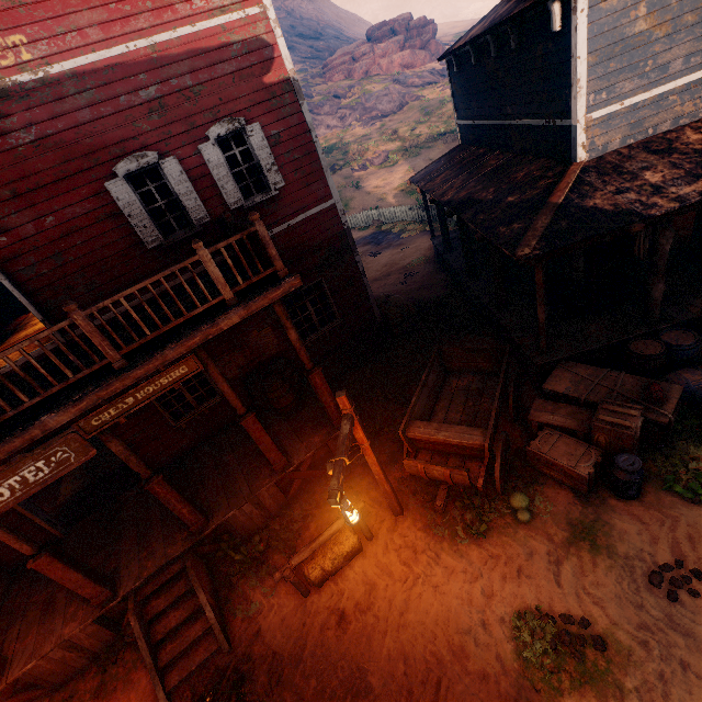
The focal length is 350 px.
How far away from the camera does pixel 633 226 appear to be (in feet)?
19.0

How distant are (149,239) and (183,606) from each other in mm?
7384

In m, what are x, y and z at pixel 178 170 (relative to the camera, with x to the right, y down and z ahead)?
(-3.65, -3.82, 7.42)

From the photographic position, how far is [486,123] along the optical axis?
11.0 meters

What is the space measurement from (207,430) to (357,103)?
4448 centimetres

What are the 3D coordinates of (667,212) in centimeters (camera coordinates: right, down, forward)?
(537, -235, 596)

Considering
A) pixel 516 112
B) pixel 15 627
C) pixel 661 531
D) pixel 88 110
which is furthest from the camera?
pixel 516 112

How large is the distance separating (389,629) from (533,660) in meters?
2.08

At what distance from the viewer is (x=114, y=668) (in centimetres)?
665

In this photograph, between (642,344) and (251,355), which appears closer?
(642,344)

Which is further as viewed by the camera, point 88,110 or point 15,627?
point 15,627

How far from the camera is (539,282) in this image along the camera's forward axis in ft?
22.8

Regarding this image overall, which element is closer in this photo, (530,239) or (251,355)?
(530,239)

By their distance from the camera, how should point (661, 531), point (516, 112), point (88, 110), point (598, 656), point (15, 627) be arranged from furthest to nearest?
point (516, 112), point (15, 627), point (88, 110), point (661, 531), point (598, 656)

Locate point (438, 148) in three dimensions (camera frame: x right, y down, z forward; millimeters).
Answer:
(7449, -17288, 29984)

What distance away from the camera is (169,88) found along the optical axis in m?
6.96

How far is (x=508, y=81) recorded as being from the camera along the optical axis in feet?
29.5

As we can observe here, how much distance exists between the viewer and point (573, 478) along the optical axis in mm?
6199

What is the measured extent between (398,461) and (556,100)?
27.8 feet

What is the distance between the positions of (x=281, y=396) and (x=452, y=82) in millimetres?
12756

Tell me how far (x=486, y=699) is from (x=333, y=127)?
47.8 metres

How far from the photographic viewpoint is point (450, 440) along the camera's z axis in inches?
249

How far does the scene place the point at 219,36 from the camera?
711 cm
